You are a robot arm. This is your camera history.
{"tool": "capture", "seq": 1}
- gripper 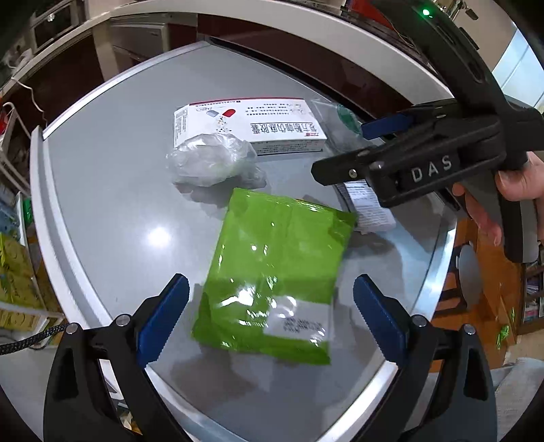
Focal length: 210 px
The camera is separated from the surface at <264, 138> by 16.9 cm.
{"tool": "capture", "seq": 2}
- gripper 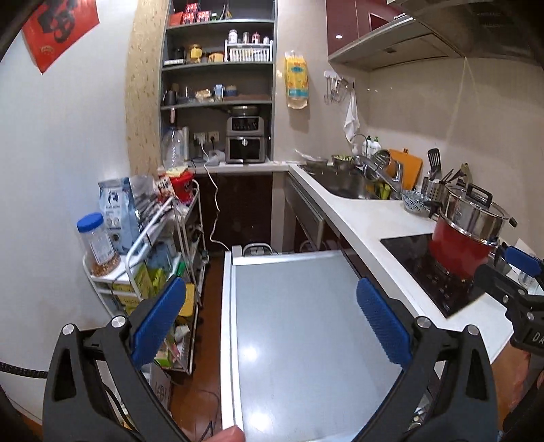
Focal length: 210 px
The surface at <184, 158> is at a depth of 133.9 cm.
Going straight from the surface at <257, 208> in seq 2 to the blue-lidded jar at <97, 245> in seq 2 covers 119.7 cm.
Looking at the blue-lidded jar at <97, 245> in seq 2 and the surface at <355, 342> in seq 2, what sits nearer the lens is the surface at <355, 342> in seq 2.
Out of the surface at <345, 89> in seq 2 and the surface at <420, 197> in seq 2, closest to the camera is the surface at <420, 197> in seq 2.
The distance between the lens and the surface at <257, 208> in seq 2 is 154.9 cm.
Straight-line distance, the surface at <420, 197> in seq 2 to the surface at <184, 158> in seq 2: 142.8 cm.
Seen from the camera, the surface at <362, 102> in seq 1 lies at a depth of 21.7 cm.
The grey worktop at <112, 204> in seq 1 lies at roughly 14.4 cm from the camera.
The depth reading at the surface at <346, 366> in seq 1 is 12.5 cm.
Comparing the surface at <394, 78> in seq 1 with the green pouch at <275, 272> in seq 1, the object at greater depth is the surface at <394, 78> in seq 1.
